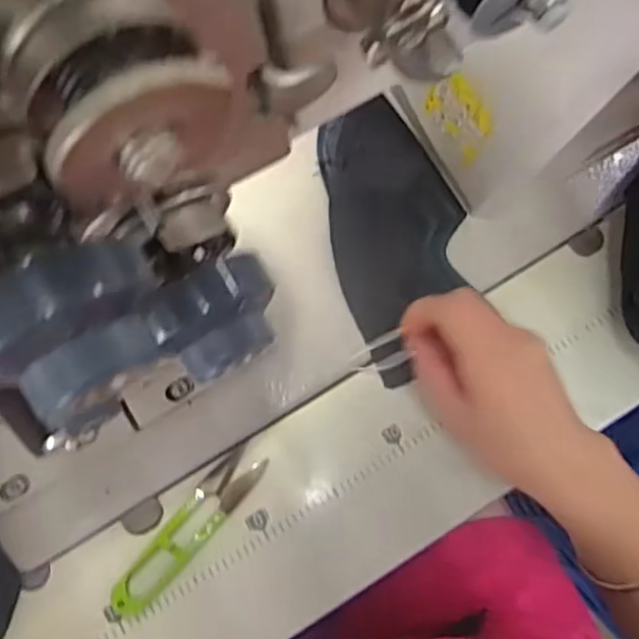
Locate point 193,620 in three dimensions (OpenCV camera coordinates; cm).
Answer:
(-7.5, 18.0, 40.3)

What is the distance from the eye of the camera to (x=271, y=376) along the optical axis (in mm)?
438

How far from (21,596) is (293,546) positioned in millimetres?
164

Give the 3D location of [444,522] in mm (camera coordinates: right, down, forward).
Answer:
(76, 124, 413)

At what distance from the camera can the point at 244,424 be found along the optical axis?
0.429m

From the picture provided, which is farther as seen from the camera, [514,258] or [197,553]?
[514,258]

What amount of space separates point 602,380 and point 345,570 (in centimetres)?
20.6

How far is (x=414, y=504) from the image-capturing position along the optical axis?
41.8 centimetres

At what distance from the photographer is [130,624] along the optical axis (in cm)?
39.6

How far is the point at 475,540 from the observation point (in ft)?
1.765

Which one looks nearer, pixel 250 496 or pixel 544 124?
pixel 544 124

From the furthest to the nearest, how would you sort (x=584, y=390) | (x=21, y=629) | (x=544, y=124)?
1. (x=584, y=390)
2. (x=21, y=629)
3. (x=544, y=124)

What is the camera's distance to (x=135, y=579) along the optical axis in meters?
0.402

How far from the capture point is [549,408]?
355 millimetres

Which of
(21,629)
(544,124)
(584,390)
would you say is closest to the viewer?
(544,124)

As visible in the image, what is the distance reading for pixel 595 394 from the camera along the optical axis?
44.0cm

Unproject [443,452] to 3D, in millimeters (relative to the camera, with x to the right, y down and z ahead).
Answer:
(78, 83, 423)

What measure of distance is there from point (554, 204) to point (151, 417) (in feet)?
0.993

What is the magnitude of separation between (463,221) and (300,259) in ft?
0.377

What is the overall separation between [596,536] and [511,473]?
0.193 ft

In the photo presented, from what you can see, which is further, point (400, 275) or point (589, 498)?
point (400, 275)

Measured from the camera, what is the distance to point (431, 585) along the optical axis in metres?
0.533

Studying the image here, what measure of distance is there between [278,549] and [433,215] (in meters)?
0.238
